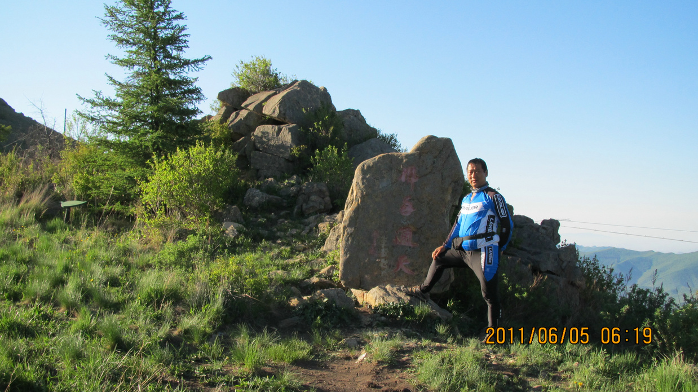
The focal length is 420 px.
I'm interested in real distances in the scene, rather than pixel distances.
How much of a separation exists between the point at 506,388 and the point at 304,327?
246 centimetres

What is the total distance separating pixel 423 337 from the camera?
5219 millimetres

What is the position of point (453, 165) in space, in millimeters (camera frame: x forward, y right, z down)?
(6828, 1690, -492)

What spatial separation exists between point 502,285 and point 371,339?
2536 millimetres

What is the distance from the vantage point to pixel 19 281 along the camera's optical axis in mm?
5734

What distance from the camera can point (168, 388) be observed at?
3.55 meters

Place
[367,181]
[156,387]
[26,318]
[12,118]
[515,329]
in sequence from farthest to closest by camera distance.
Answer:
[12,118] → [367,181] → [515,329] → [26,318] → [156,387]

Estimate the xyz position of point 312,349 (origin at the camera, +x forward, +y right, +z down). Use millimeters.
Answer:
(4648, -400, 1693)

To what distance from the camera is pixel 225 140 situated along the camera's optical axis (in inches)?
622

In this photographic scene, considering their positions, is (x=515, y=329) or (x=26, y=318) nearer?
(x=26, y=318)

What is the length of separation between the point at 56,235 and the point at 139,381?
21.3 ft

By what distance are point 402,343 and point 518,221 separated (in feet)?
19.1

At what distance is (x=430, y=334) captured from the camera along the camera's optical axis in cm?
532

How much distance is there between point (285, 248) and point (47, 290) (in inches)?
172

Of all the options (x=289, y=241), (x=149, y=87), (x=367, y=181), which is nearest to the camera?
(x=367, y=181)

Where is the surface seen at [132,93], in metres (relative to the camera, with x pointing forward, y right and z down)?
(11.70, -6.00, -2.84)

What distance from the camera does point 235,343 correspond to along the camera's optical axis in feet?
14.9

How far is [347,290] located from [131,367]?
358 cm

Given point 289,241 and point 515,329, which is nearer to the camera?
point 515,329

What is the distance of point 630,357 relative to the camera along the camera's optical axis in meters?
4.66

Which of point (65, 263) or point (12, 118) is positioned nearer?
point (65, 263)

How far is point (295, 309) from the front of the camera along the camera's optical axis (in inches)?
224

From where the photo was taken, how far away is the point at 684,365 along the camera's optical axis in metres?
4.25
